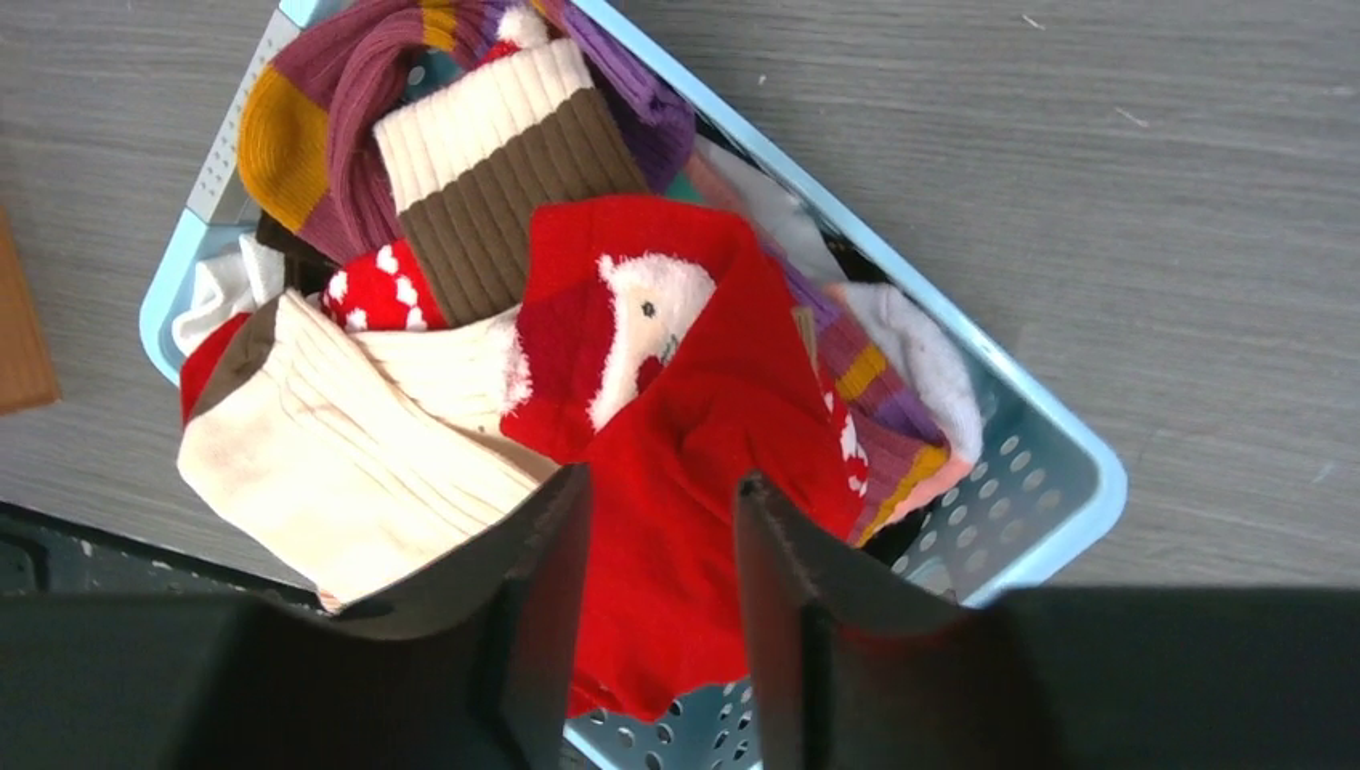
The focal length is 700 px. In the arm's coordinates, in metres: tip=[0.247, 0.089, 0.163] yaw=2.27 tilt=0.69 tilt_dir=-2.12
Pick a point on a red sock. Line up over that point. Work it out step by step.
Red sock: pixel (716, 405)
Going straight down, the gripper lands at: (689, 438)
Gap right in the image ≈ 0.006 m
Gap up in the image ≈ 0.009 m
Image right, in the arm's axes = (cos(yaw), sin(yaw)) = (cos(2.27), sin(2.27)) = (-0.644, 0.765)
Image up, in the arm's axes = (-sin(yaw), cos(yaw)) = (-0.765, -0.644)
Move = gap right · image right + gap up · image up = 0.006 · (-0.644, 0.765) + 0.009 · (-0.765, -0.644) = (-0.011, -0.001) m
Target = tip + move = (0.247, 0.089) + (-0.011, -0.001) = (0.236, 0.088) m
Distance to move = √((-0.011)² + (-0.001)²) = 0.011 m
Lined up before moving (within 0.02 m)? 0.011 < 0.02, so yes
